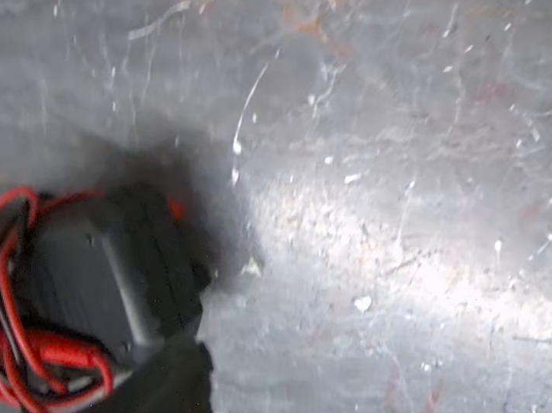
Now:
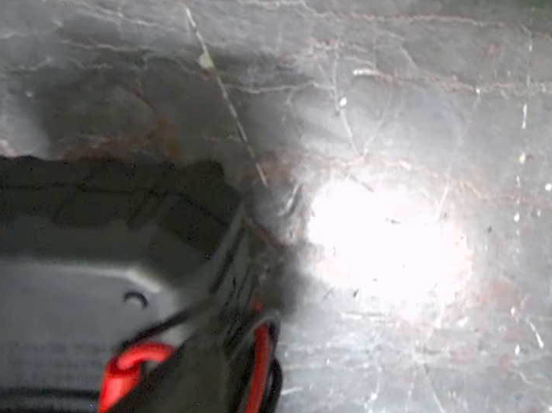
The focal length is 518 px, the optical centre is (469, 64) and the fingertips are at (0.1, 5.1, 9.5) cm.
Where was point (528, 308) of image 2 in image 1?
[524, 105]
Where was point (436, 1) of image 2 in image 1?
out of view
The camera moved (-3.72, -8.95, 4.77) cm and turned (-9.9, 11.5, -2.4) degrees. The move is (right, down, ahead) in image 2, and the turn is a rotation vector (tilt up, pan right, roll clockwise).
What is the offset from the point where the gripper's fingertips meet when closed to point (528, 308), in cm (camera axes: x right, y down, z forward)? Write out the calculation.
In image 1: (524, 105)
Lens distortion: small
Corrected for the turn = (524, 105) rotated by (9.9, -11.5, 2.4) degrees = (420, 15)
Parallax in y = 15 - 308 = -293 px
Pixels from centre = 15 - 64 = -49 px
Depth = (focal length * move down - pixels from centre * move ahead) / parallax = (518 * (-8.95) - (-49) * 4.77) / (-293) = (-4636.1 - (-233.73)) / (-293) = -4402.37 / (-293) = 15.0 cm
Right of the camera ≈ 1.7 cm
Down from the camera ≈ 6.7 cm
From the fingertips = (right, down, depth) - fingertips = (1.7, 6.7, 15.0) - (0.1, 5.1, 9.5) = (1.6, 1.6, 5.5) cm
Would closing now pinch that exact spot? no
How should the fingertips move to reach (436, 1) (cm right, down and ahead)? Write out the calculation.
In image 1: out of view, so can't triangulate
Depth ≈ 13.0 cm
Right of the camera = (x - centre x) * depth / focal length = (436 - 469) * 13.0 / 518 = -0.8 cm
Down from the camera = (y - centre y) * depth / focal length = (1 - 64) * 13.0 / 518 = -1.6 cm
From the fingertips = (right, down, depth) - fingertips = (-0.8, -1.6, 13.0) - (0.1, 5.1, 9.5) = (-0.9, -6.7, 3.5) cm
Would closing now pinch that exact spot? no
